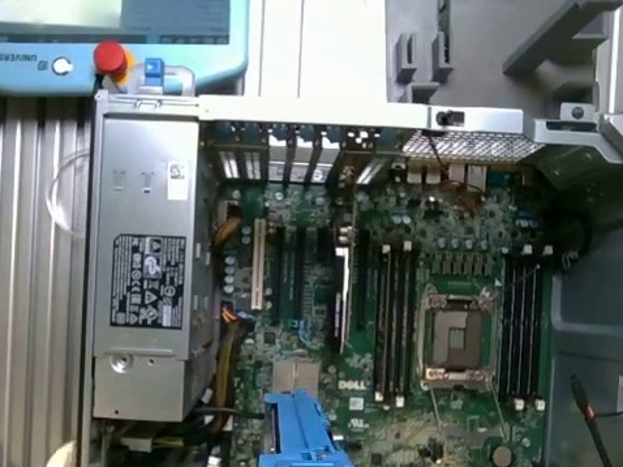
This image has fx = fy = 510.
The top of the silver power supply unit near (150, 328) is 17.1 cm above the table.
